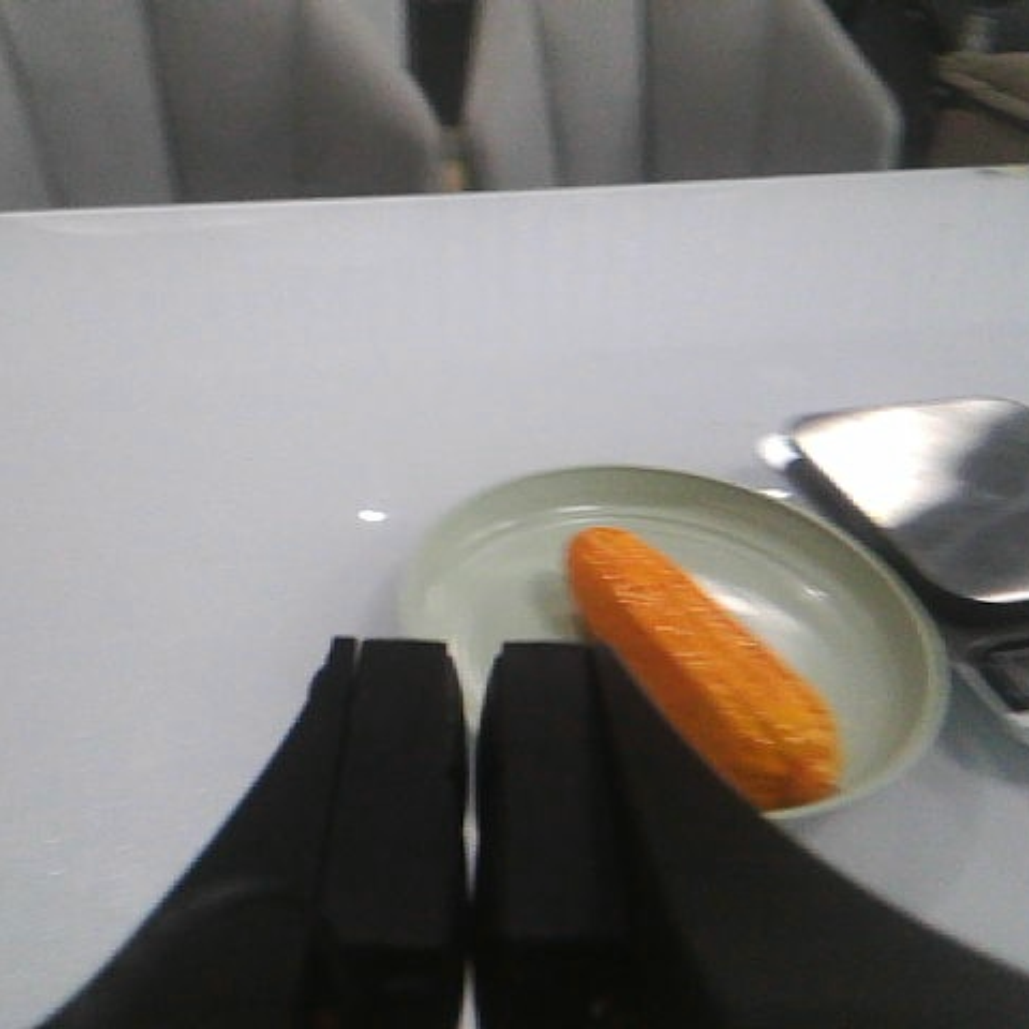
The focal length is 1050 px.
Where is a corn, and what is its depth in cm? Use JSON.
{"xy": [740, 706], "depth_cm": 33.7}
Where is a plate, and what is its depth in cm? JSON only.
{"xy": [483, 588], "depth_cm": 43.2}
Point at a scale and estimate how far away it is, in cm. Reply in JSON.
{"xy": [1025, 545], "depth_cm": 42.6}
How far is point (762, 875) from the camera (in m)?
0.07
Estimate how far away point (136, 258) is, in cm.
75.0
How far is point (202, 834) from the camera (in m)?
0.34
